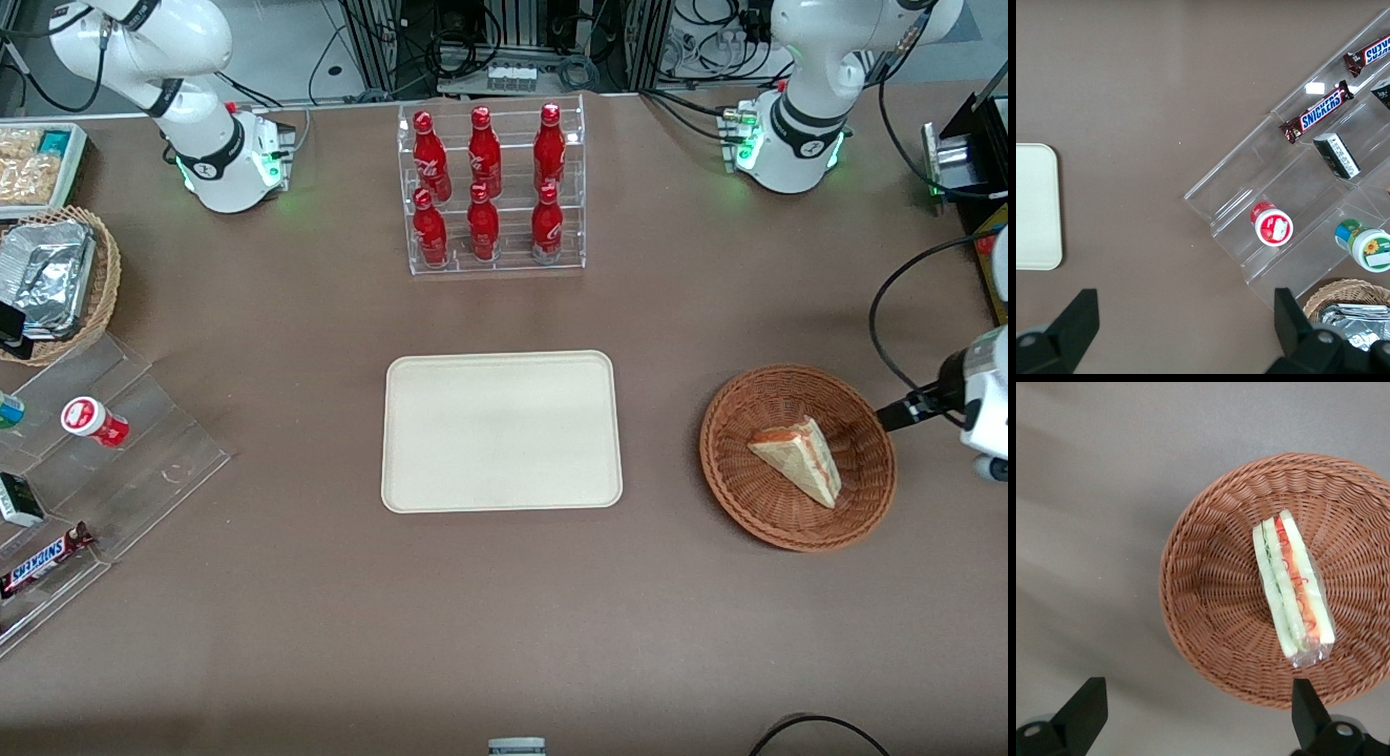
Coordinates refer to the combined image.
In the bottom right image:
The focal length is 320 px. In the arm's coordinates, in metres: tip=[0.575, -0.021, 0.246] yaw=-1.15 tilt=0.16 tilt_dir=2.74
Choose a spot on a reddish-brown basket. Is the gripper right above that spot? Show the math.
Reddish-brown basket: at (1206, 627)
Going straight down, the gripper lands at: (1236, 572)
Offset right in the image ≈ -0.039 m
Offset up in the image ≈ -0.071 m
Image right, in the arm's axes = (cos(yaw), sin(yaw)) = (cos(-1.15), sin(-1.15)) = (0.408, -0.913)
Image up, in the arm's axes = (-sin(yaw), cos(yaw)) = (0.913, 0.408)
Move = offset right * image right + offset up * image up = -0.039 * (0.408, -0.913) + (-0.071) * (0.913, 0.408) = (-0.081, 0.007) m
Target = tip + move = (0.575, -0.021) + (-0.081, 0.007) = (0.494, -0.014) m
Distance to move = sqrt((-0.081)^2 + 0.007^2) = 0.081 m
Lined up (within 0.02 m)? 0.081 >= 0.02, so no
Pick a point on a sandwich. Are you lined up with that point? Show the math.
Sandwich: at (1290, 582)
Going straight down, the gripper lands at: (1236, 572)
Offset right in the image ≈ 0.058 m
Offset up in the image ≈ 0.011 m (as if seen from straight overhead; perspective puts the point's pixel below the landing spot)
Image right, in the arm's axes = (cos(yaw), sin(yaw)) = (cos(-1.15), sin(-1.15)) = (0.408, -0.913)
Image up, in the arm's axes = (-sin(yaw), cos(yaw)) = (0.913, 0.408)
Move = offset right * image right + offset up * image up = 0.058 * (0.408, -0.913) + 0.011 * (0.913, 0.408) = (0.034, -0.048) m
Target = tip + move = (0.575, -0.021) + (0.034, -0.048) = (0.609, -0.069) m
Distance to move = sqrt(0.034^2 + (-0.048)^2) = 0.059 m
Lined up (within 0.02 m)? 0.059 >= 0.02, so no
